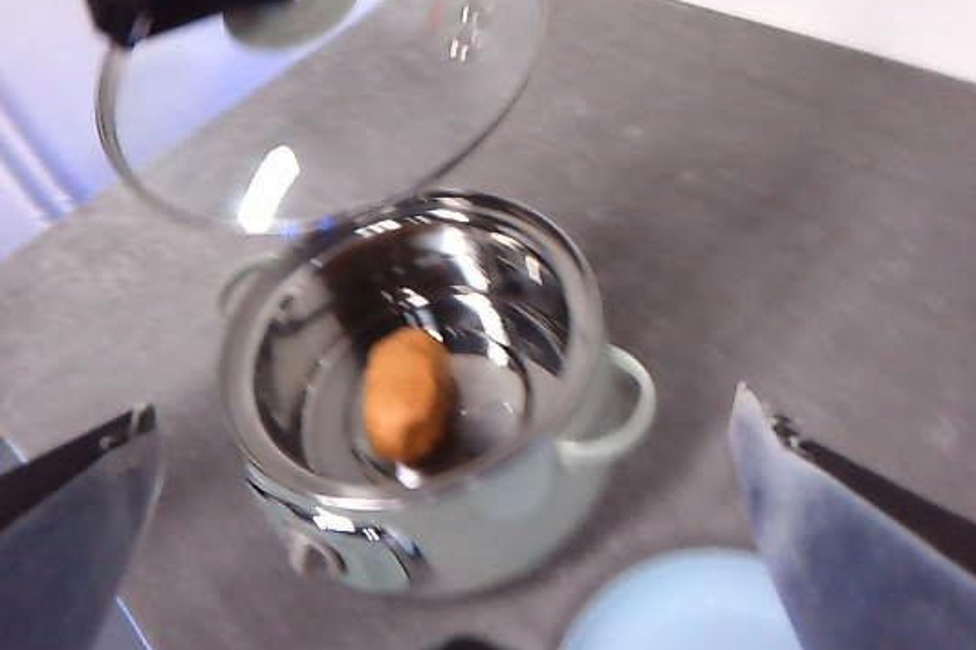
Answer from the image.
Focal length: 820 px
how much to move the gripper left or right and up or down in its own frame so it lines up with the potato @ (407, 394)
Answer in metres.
left by 0.028 m; down by 0.183 m
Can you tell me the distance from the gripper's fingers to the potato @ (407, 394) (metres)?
0.376 m
